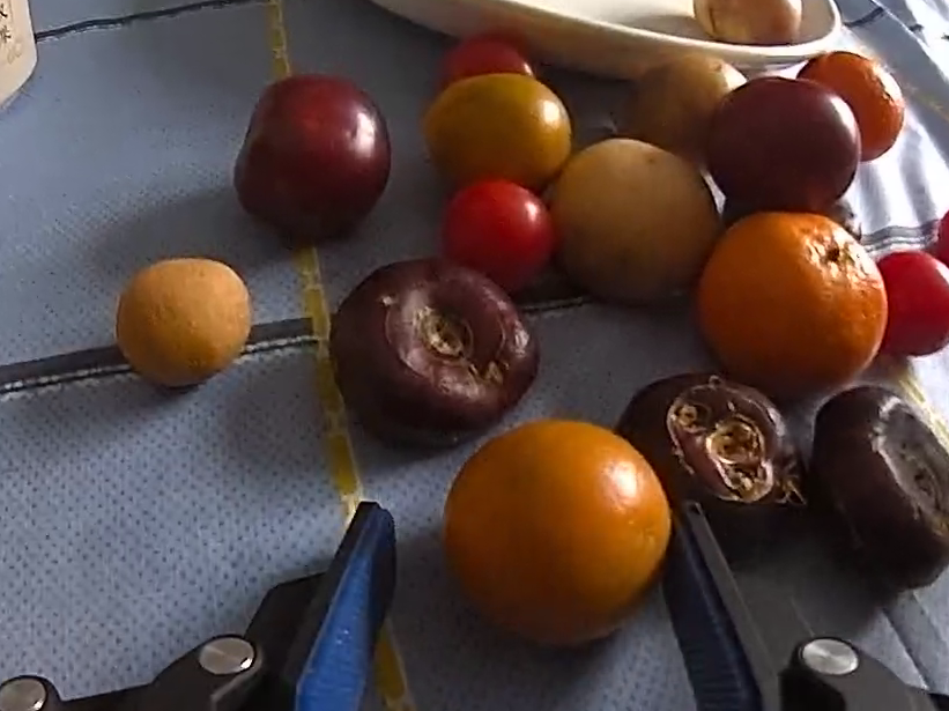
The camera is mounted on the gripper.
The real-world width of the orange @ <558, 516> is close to 3 cm.
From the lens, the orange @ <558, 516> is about 10 cm away.
